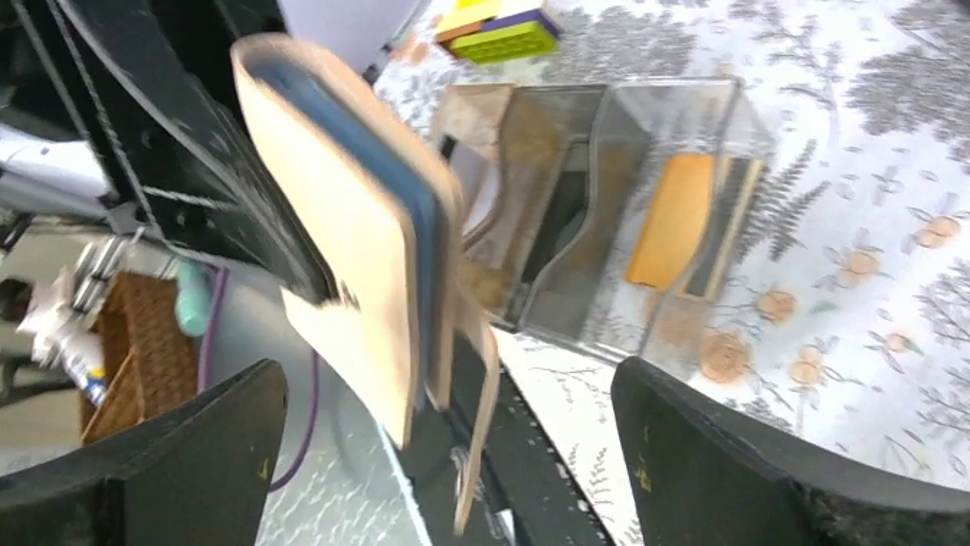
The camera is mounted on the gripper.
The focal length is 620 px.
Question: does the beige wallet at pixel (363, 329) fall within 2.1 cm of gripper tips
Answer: No

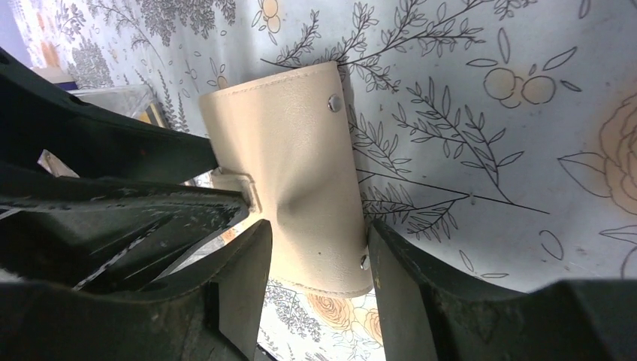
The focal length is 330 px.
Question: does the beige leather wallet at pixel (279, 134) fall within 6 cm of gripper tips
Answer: Yes

